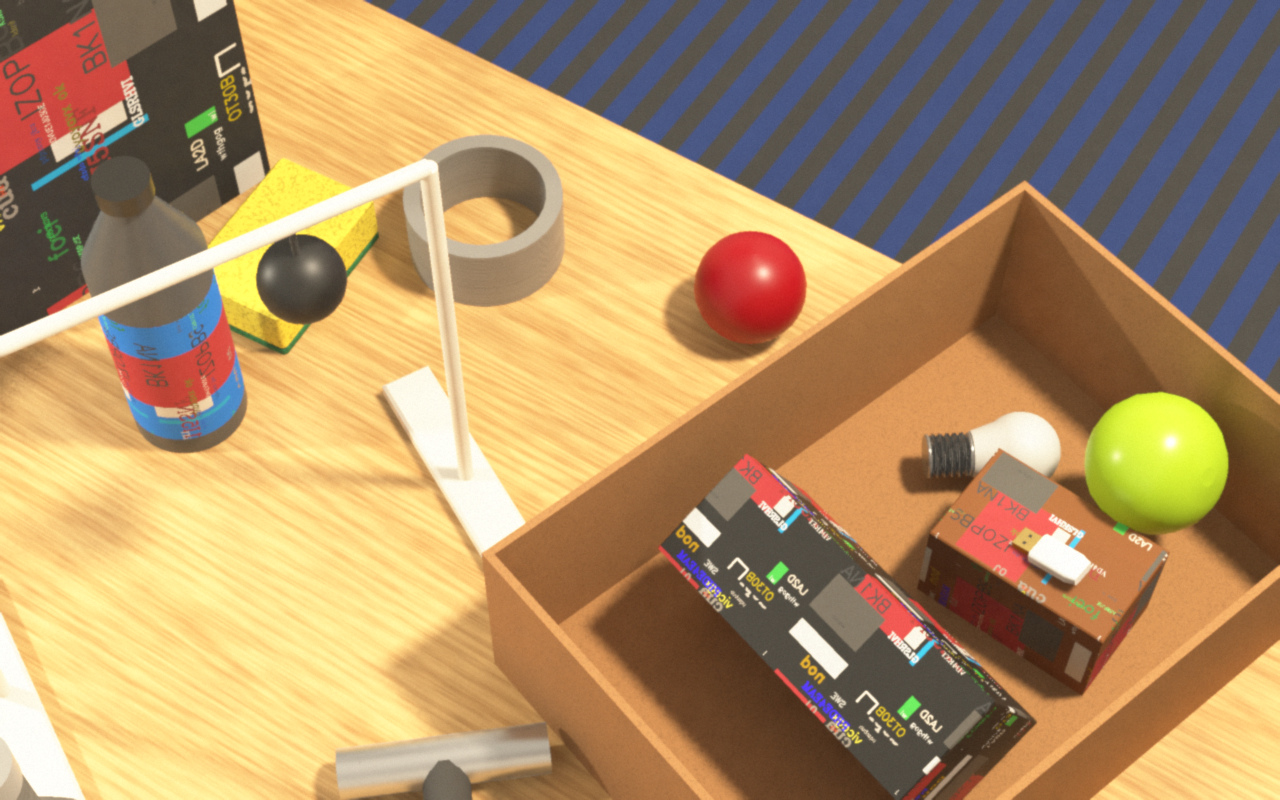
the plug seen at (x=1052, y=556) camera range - 1.114 m.
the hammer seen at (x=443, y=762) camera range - 1.104 m.
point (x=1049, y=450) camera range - 1.194 m.
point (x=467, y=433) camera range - 1.179 m.
